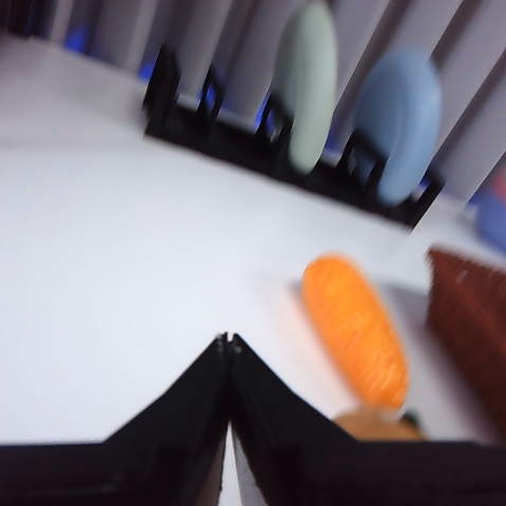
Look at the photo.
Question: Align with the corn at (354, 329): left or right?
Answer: right

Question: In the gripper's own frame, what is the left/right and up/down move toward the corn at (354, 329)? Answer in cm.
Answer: right: 8.7 cm; down: 9.3 cm

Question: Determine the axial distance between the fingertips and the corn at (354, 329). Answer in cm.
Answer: 17.7 cm

